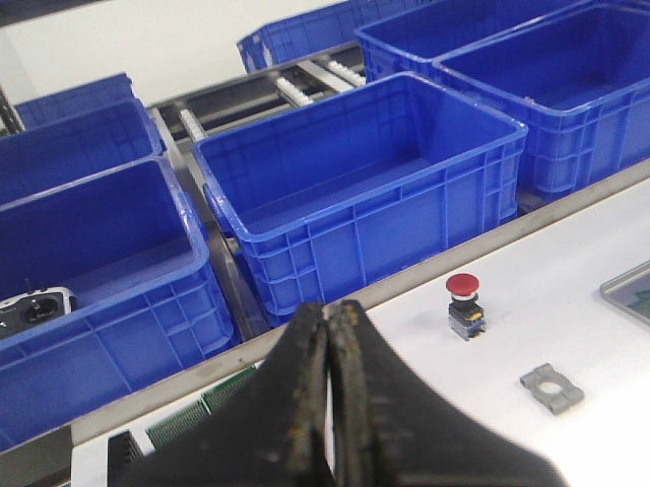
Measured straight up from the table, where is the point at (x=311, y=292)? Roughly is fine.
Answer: 2 in
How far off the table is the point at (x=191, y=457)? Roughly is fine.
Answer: 16 in
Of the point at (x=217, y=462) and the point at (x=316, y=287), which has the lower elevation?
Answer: the point at (x=316, y=287)
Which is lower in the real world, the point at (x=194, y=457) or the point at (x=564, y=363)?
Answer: the point at (x=564, y=363)
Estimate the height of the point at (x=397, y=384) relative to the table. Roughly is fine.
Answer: 15 in
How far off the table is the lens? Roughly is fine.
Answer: 18 in
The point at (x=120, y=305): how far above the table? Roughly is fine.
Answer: 7 in
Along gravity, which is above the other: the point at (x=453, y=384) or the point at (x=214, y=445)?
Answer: the point at (x=214, y=445)
